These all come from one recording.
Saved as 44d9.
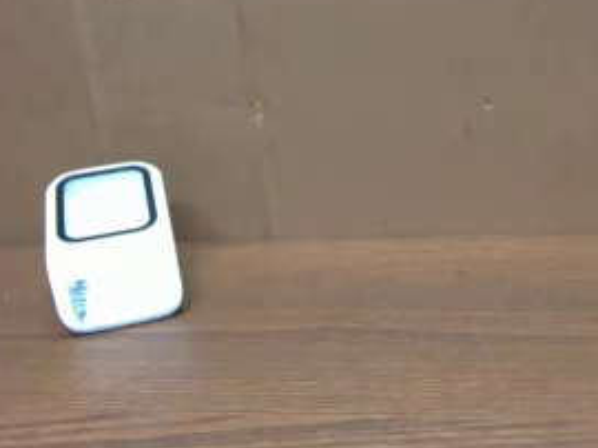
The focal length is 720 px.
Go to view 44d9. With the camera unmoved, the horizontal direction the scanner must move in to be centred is right.
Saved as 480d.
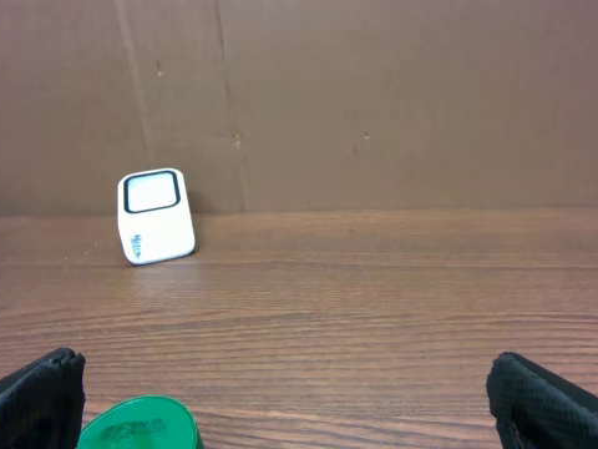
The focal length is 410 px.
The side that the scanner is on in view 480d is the left.
